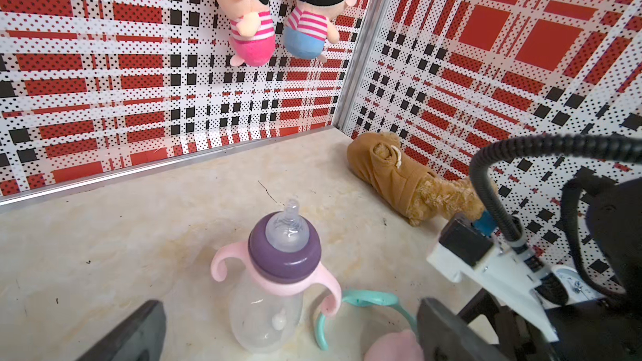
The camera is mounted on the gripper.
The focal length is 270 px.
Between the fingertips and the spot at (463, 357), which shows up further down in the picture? the spot at (463, 357)
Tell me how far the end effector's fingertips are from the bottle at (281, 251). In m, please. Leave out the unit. 0.118
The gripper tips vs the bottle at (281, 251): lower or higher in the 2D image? lower
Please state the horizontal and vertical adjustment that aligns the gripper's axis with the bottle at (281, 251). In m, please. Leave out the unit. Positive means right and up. [-0.006, -0.067]
